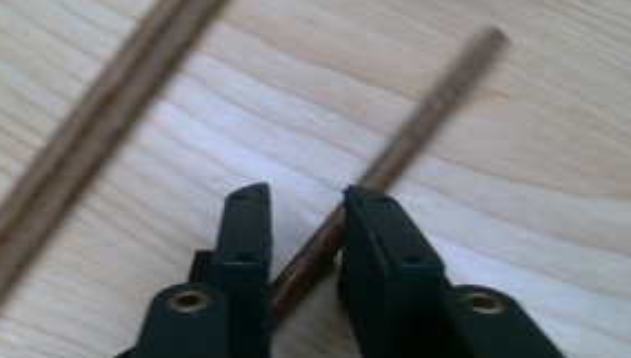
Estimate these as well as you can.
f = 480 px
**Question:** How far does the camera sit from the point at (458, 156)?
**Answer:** approx. 0.129 metres

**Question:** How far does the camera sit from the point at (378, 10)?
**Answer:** approx. 0.146 metres

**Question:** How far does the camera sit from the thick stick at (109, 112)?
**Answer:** approx. 0.116 metres

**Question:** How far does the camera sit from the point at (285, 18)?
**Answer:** approx. 0.140 metres

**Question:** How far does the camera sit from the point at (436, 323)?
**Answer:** approx. 0.073 metres

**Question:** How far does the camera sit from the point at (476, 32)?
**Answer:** approx. 0.147 metres

